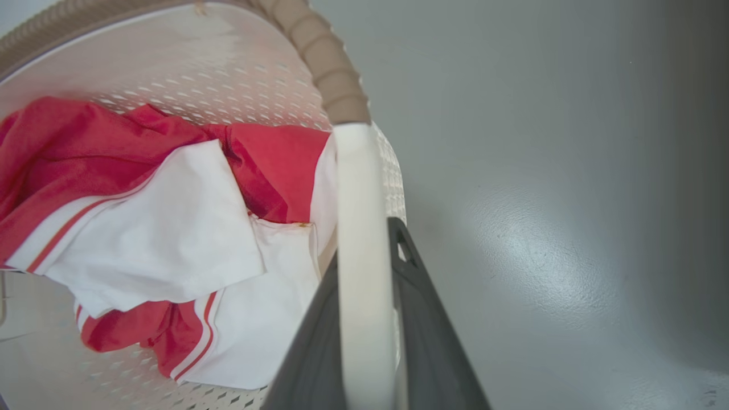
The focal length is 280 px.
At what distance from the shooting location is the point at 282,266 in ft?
0.619

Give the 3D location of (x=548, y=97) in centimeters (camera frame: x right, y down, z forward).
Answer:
(24.8, -14.5, 36.8)

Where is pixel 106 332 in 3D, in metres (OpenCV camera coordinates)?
(-0.183, 0.091, 0.191)

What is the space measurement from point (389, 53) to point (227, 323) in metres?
0.431

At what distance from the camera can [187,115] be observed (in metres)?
0.192

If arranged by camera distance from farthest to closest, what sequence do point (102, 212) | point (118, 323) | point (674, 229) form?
point (674, 229), point (118, 323), point (102, 212)

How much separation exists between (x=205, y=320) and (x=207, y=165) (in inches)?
4.22

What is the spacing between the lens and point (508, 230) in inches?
14.70

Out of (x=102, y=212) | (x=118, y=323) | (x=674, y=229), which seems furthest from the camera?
(x=674, y=229)

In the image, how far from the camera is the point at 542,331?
354 millimetres

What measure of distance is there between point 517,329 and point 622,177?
23.3 centimetres

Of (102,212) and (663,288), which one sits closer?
(102,212)

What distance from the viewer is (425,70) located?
1.389 ft

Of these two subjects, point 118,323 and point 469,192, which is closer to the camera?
point 118,323

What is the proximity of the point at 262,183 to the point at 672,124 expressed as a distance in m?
0.474

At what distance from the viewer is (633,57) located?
0.340 meters

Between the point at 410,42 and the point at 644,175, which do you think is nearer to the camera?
the point at 644,175

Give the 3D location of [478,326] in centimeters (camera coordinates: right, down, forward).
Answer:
(15.7, 16.6, 37.9)

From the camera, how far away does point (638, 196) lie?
1.078 ft

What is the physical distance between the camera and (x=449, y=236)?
1.297ft

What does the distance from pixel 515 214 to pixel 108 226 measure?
41.3cm

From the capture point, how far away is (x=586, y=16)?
0.360 m
